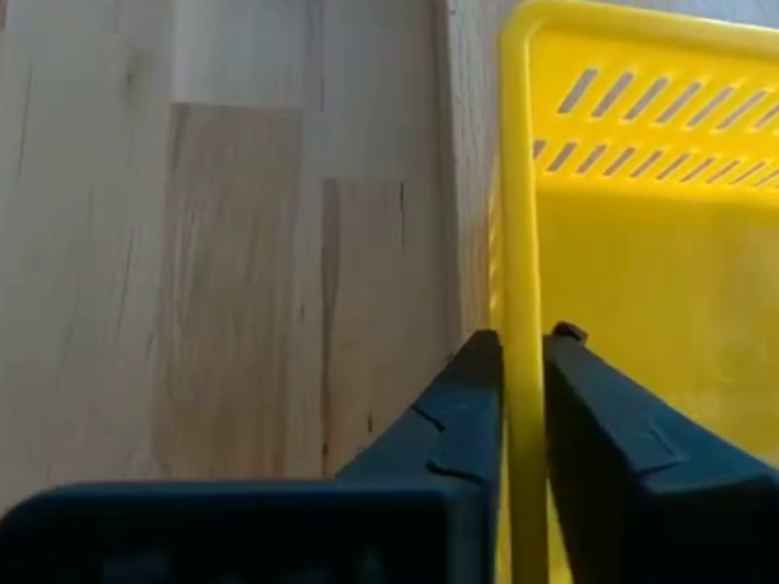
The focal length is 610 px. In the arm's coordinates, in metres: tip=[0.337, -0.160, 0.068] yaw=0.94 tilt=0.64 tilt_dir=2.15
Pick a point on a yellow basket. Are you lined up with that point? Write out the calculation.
Yellow basket: at (774, 196)
Where the gripper would land, going straight down: (438, 371)
Offset right in the picture ≈ 0.091 m
Offset up in the picture ≈ 0.049 m
Picture right, in the arm's axes = (cos(yaw), sin(yaw)) = (cos(0.94), sin(0.94)) = (0.590, 0.808)
Picture up, in the arm's axes = (-sin(yaw), cos(yaw)) = (-0.808, 0.590)
Move = offset right × picture right + offset up × picture up = 0.091 × (0.590, 0.808) + 0.049 × (-0.808, 0.590) = (0.014, 0.102) m
New position = tip + move = (0.337, -0.160) + (0.014, 0.102) = (0.351, -0.058) m
Distance to move = √(0.014² + 0.102²) = 0.103 m
Lined up (within 0.02 m)? 0.103 ≥ 0.02, so no
